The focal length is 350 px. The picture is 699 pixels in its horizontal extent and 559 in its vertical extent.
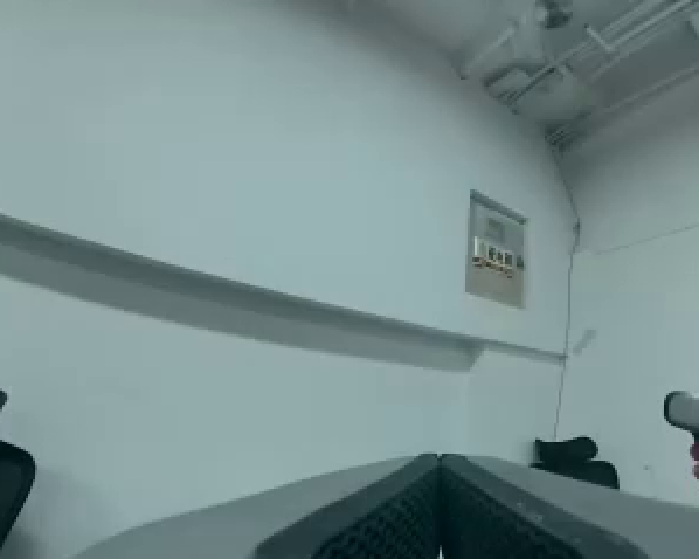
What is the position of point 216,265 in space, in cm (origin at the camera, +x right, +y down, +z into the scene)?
(-44.0, -4.7, 116.6)

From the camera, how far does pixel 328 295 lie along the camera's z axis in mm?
1302

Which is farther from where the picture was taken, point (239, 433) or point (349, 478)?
point (239, 433)

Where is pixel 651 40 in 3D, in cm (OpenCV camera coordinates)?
(180.8, -157.5, 145.9)

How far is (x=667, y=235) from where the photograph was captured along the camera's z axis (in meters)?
1.488

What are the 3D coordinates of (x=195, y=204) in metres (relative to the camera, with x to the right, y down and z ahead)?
(-0.522, -0.249, 1.174)

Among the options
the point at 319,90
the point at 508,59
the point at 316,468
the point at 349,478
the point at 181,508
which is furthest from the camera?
the point at 508,59

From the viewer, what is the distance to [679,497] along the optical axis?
1051 millimetres

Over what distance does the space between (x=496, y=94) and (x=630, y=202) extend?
114.6 cm

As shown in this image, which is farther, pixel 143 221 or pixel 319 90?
pixel 319 90

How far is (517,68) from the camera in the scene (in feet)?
6.067

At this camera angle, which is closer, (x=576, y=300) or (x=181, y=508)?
(x=181, y=508)

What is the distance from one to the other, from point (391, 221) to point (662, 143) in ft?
6.220

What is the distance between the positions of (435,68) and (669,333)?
6.560 feet

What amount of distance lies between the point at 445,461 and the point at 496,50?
2.352m

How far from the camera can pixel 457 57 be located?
1.940 m

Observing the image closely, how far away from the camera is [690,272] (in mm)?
1316

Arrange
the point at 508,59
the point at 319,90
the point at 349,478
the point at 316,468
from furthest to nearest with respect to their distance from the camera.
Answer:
the point at 508,59, the point at 319,90, the point at 316,468, the point at 349,478

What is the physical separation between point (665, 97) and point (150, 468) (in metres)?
3.401

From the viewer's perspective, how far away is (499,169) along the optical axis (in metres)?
1.902

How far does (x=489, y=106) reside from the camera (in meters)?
2.006

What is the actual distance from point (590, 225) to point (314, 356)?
1.969 meters

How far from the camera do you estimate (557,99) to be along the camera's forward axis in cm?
200.1
